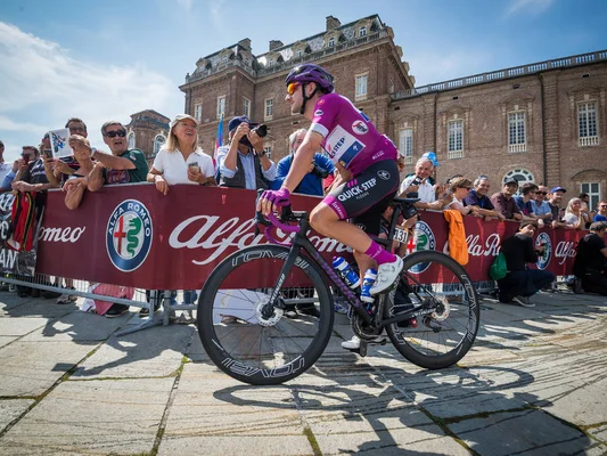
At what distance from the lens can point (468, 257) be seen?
17.8 ft

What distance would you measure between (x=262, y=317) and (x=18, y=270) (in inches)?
182

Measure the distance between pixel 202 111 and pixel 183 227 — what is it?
38.3 m

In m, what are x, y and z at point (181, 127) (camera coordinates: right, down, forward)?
(-1.42, -1.18, 3.77)

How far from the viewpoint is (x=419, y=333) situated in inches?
120

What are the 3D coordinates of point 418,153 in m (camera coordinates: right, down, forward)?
(9.77, -6.33, 26.72)

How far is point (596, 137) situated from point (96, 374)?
30.3m

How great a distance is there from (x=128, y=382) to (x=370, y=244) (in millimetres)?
1797

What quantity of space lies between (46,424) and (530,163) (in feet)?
93.9

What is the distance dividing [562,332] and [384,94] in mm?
27854

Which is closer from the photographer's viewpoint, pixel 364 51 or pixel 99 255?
pixel 99 255

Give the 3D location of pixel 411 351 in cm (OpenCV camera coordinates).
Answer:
(80, 92, 234)

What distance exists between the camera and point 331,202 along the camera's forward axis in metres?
2.15

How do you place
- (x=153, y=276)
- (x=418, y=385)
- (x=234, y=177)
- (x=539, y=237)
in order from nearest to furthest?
(x=418, y=385) → (x=153, y=276) → (x=234, y=177) → (x=539, y=237)

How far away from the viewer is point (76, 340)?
2.84 m

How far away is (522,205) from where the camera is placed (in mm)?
7107

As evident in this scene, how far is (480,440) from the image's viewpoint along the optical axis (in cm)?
149

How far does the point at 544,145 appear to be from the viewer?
22.8 m

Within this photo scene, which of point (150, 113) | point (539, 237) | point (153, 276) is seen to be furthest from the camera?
point (150, 113)

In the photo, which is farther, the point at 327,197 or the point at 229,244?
the point at 229,244

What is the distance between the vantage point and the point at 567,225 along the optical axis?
7.24 metres

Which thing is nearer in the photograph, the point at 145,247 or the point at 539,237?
the point at 145,247

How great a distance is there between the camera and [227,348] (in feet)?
8.60
